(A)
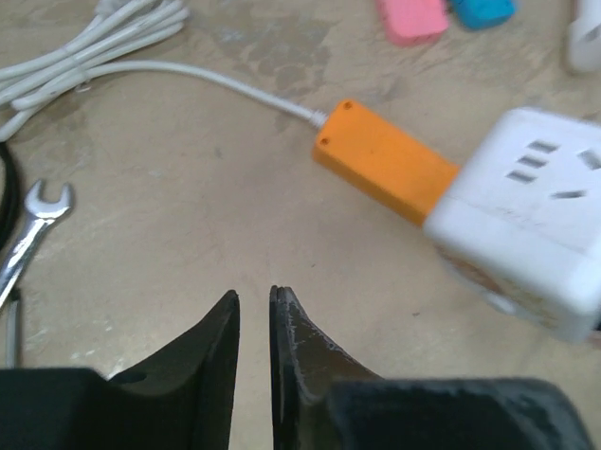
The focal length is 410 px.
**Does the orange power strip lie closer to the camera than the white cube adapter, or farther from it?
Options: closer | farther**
farther

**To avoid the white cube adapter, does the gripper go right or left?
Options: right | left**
left

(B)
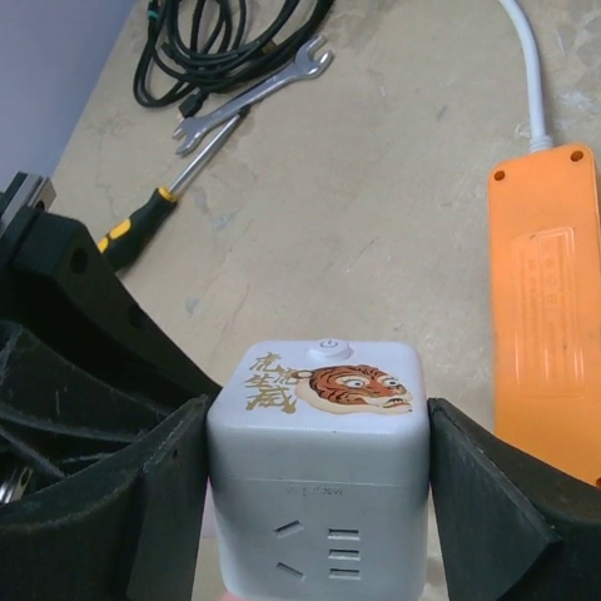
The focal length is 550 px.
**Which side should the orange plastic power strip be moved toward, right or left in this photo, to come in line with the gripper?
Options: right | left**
left

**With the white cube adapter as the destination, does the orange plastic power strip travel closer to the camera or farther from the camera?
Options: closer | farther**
closer

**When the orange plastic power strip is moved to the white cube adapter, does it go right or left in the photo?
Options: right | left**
left

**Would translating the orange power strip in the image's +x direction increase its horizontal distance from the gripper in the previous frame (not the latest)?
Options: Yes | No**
Yes

